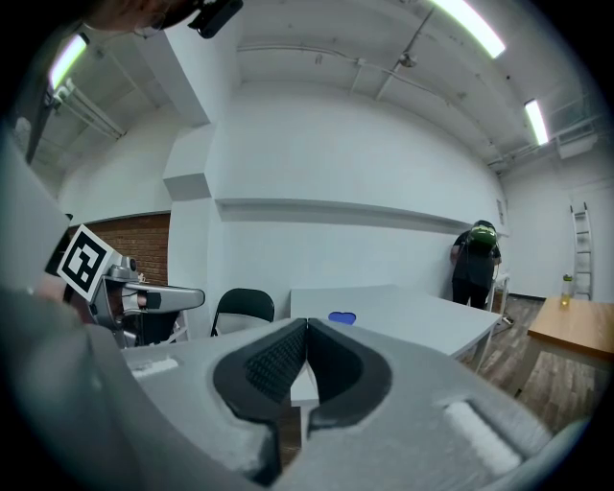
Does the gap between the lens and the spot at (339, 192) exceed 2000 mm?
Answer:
no
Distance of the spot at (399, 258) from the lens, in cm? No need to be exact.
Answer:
131 cm
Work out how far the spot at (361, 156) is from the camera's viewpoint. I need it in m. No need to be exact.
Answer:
1.15 m
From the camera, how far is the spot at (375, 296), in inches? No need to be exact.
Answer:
37 in
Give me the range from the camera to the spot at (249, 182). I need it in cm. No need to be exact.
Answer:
101 cm
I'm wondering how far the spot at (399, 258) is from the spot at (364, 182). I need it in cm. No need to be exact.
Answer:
82 cm
